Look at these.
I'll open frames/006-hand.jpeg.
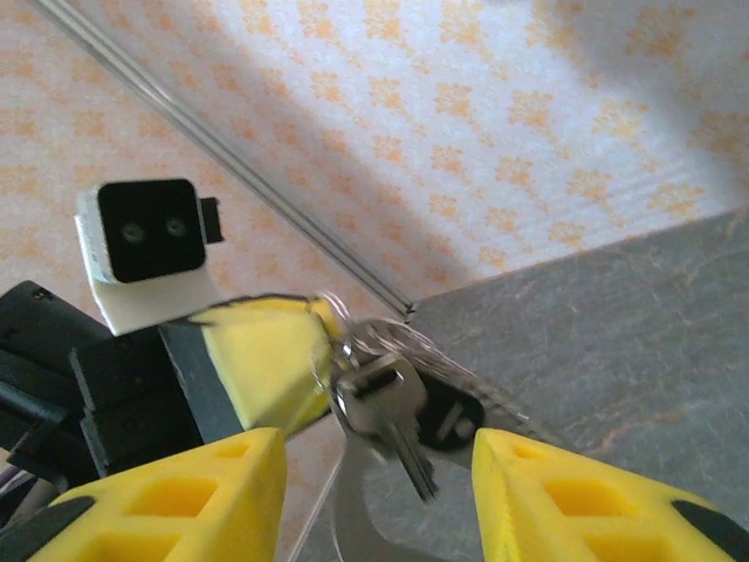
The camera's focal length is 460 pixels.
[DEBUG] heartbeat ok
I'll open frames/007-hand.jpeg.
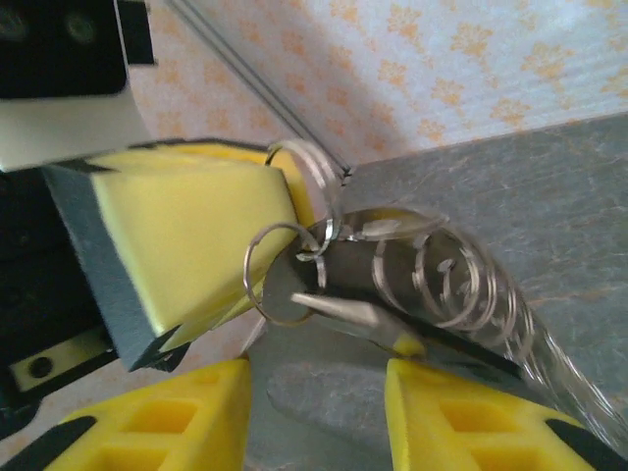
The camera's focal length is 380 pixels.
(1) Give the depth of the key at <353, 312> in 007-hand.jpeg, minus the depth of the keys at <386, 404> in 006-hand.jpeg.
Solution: -0.065 meters
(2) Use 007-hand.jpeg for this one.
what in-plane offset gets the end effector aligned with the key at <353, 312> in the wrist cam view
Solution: 0.006 meters to the right, 0.029 meters up
